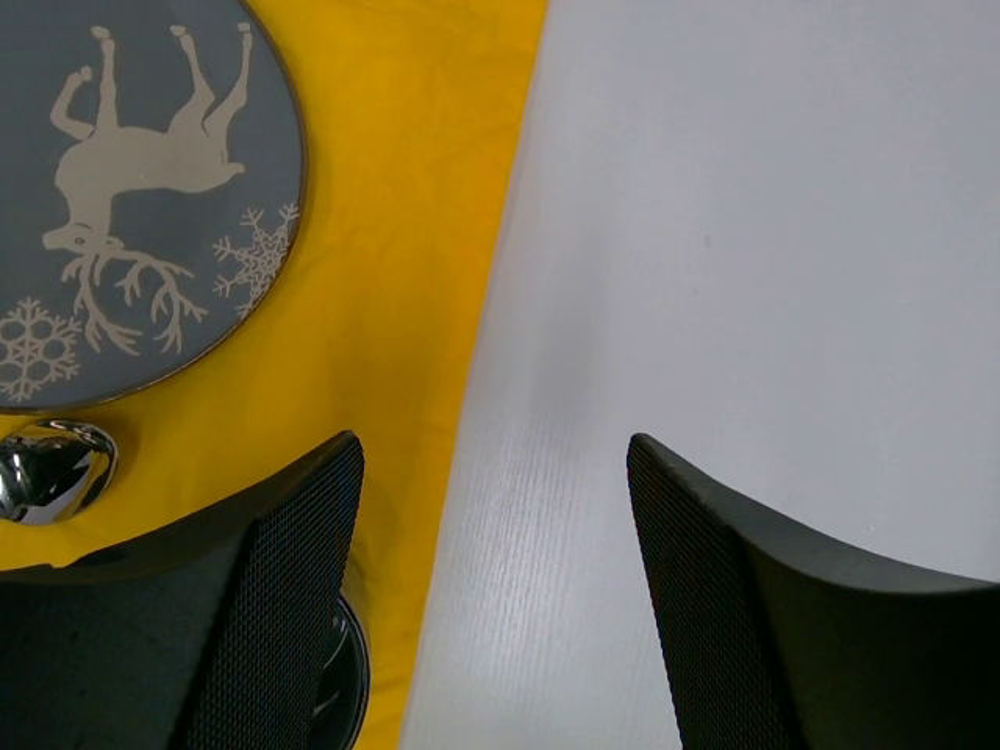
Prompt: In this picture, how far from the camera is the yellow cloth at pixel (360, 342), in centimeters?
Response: 27.8 cm

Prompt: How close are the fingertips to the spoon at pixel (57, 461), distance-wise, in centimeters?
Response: 18.8 cm

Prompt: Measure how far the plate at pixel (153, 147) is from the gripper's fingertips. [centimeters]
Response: 22.1 cm

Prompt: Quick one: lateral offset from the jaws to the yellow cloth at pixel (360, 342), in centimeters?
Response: 6.2 cm left

